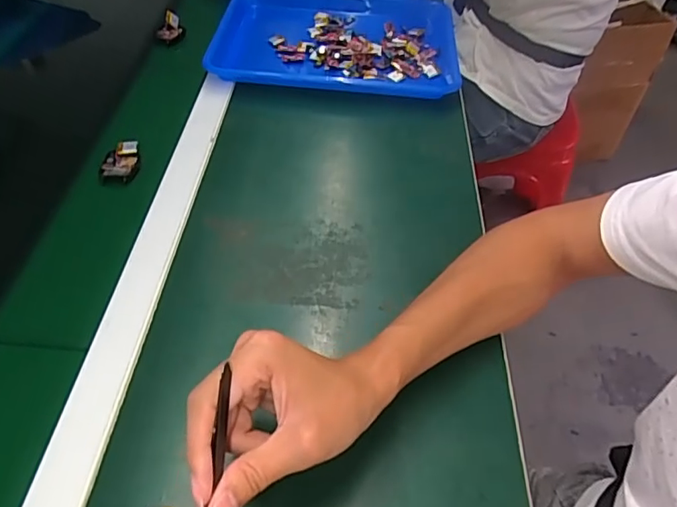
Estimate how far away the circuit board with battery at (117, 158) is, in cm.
57.8
